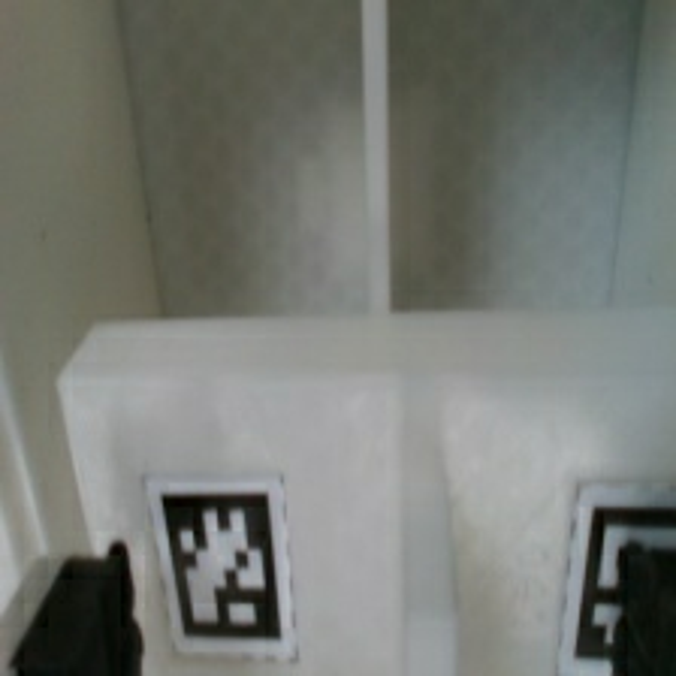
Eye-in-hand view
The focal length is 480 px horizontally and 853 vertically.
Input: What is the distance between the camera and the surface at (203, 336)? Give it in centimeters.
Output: Its depth is about 8.5 cm.
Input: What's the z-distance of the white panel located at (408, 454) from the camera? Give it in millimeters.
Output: Around 78 mm.
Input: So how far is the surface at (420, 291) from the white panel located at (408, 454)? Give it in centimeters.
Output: About 5.6 cm, straight-line.
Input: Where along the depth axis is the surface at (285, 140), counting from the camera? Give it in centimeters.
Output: Estimated at 12.3 cm.
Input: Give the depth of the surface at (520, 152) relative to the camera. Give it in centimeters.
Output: It's roughly 12.0 cm from the lens.
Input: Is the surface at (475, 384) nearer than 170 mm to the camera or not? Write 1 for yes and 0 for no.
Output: 1
